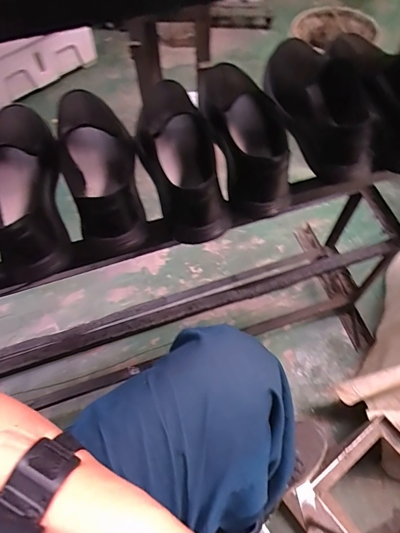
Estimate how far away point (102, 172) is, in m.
0.470
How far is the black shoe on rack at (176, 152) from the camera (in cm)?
51.1
